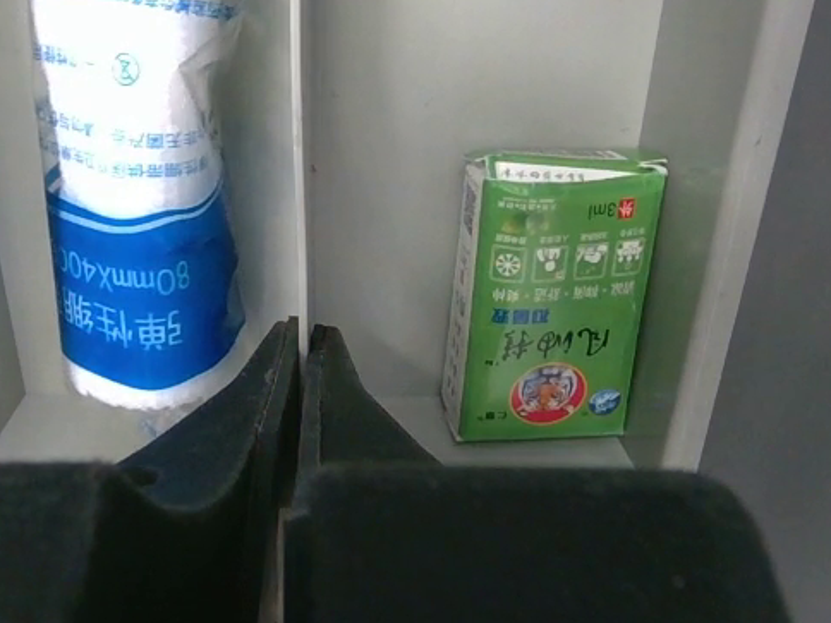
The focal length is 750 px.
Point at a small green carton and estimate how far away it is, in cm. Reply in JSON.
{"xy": [560, 208], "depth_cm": 13.4}
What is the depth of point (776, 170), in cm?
17.9
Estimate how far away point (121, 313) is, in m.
0.125
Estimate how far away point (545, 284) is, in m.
0.139
